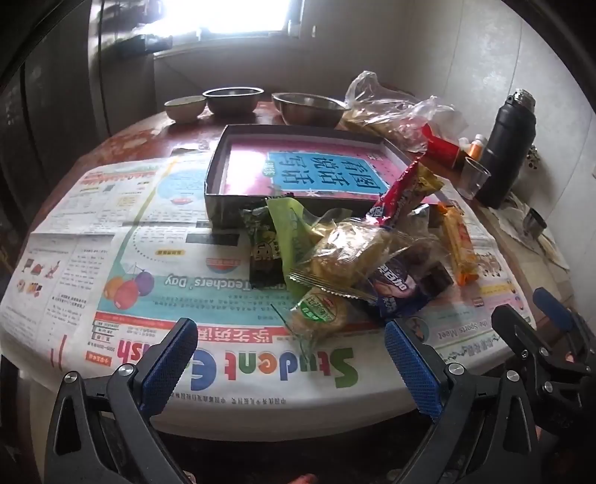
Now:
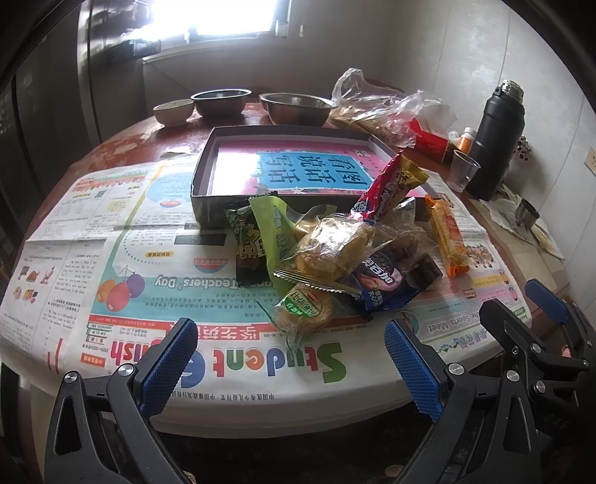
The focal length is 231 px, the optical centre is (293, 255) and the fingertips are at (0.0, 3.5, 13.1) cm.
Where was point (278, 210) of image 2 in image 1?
[294, 212]
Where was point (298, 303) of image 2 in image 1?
[314, 308]
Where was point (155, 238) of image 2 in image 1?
[166, 235]
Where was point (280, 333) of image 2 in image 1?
[293, 337]
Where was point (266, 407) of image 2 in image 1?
[276, 412]
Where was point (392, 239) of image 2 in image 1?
[408, 246]
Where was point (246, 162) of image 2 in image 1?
[258, 161]
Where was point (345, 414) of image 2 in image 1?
[354, 419]
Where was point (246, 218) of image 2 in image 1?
[261, 219]
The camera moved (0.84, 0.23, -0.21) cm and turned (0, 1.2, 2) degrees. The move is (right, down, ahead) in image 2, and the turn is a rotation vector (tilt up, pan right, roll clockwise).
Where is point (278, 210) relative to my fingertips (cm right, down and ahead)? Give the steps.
Same point in image 1: (294, 212)
Lens distortion: small
Without the rotation = (294, 212) rotated by (0, -1.2, -2) degrees = (288, 212)
Shift in x = 288 - 278 = 10 px
Pixels from centre = 288 - 293 = -5 px
Depth = (focal length * move right - pixels from centre * move ahead) / shift = (231 * 0.84 - (-5) * (-0.21)) / 10 = (194.04 - 1.05) / 10 = 192.99 / 10 = 19.3 cm
Right of the camera = (x - centre x) * depth / focal length = (278 - 293) * 19.3 / 231 = -1.3 cm
Down from the camera = (y - centre y) * depth / focal length = (210 - 255) * 19.3 / 231 = -3.8 cm
From the fingertips = (right, down, depth) - fingertips = (-1.3, -3.8, 19.3) - (0.0, 3.5, 13.1) = (-1.3, -7.3, 6.2) cm
If I closed now, would that point be between the fingertips? no
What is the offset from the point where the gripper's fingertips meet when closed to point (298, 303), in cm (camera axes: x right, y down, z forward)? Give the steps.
Same point in image 1: (314, 308)
Lens distortion: small
Without the rotation = (314, 308) rotated by (0, -1.2, -2) degrees = (311, 307)
Shift in x = 311 - 298 = 13 px
Pixels from centre = 311 - 293 = 18 px
Depth = (focal length * move right - pixels from centre * move ahead) / shift = (231 * 0.84 - 18 * (-0.21)) / 13 = (194.04 - (-3.78)) / 13 = 197.82 / 13 = 15.2 cm
Right of the camera = (x - centre x) * depth / focal length = (298 - 293) * 15.2 / 231 = 0.3 cm
Down from the camera = (y - centre y) * depth / focal length = (303 - 255) * 15.2 / 231 = 3.2 cm
From the fingertips = (right, down, depth) - fingertips = (0.3, 3.2, 15.2) - (0.0, 3.5, 13.1) = (0.3, -0.3, 2.1) cm
If I closed now, would that point be between the fingertips? no
